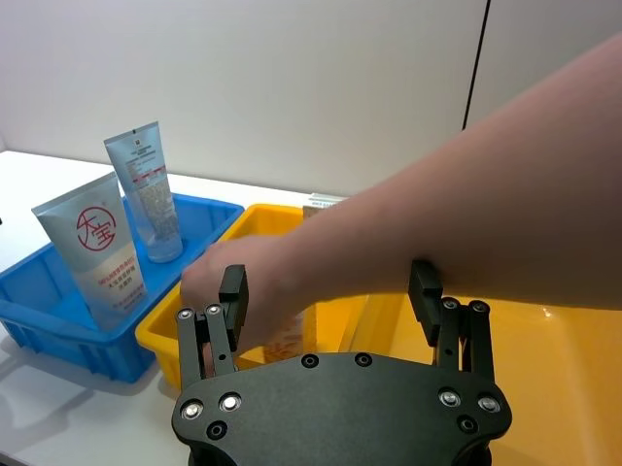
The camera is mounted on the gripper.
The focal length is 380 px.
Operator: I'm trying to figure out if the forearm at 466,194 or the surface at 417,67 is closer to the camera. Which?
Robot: forearm at 466,194
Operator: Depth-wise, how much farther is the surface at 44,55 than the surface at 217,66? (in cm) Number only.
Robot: 9.0
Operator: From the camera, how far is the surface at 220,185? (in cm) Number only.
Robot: 62.1
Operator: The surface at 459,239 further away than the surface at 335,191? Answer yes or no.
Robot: no
